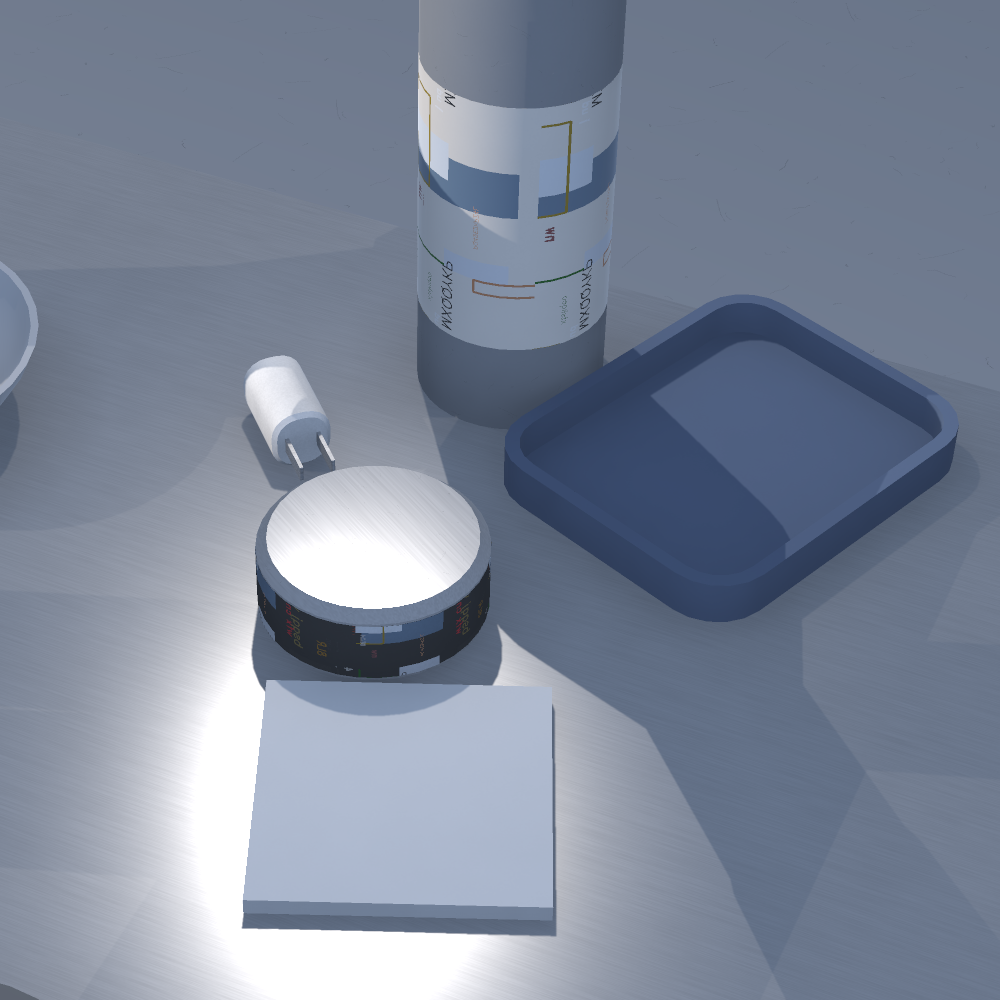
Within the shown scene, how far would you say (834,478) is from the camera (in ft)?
3.355

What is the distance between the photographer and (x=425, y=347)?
1046 mm

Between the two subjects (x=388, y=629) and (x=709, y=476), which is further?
(x=709, y=476)

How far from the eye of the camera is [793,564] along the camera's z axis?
971mm

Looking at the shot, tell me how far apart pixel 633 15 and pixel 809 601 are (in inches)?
70.50

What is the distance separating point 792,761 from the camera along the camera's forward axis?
35.91 inches

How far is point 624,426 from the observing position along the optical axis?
1.043m

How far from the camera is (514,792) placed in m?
0.889

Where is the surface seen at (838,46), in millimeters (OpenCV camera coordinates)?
(341, -457, 2647)

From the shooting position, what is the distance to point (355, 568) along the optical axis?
0.929m

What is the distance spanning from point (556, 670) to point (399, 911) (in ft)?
0.416

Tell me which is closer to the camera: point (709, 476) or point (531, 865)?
point (531, 865)

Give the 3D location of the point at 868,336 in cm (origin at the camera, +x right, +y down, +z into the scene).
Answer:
(32.1, -14.2, 228.5)

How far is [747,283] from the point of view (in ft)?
7.675

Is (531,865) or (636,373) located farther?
(636,373)

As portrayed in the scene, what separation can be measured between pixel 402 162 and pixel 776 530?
4.991 feet

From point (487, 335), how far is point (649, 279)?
1338 millimetres
